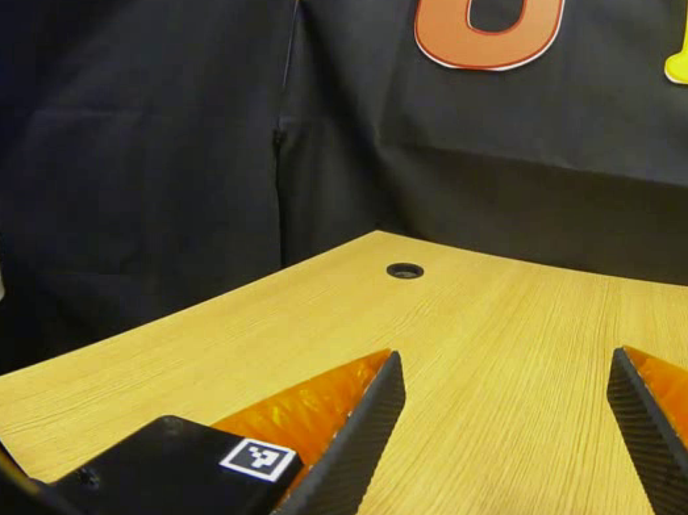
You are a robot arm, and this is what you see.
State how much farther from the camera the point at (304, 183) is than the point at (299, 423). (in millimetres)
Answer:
Roughly 664mm.
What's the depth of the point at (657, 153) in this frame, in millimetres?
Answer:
421mm, roughly.
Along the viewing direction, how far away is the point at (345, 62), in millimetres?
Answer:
About 647mm from the camera.
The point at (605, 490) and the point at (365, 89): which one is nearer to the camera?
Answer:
The point at (605, 490), it seems.
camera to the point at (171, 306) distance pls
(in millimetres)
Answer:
710mm.
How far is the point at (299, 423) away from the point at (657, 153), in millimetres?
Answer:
My estimate is 560mm.
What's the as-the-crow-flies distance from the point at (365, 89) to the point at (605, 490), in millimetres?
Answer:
About 677mm.
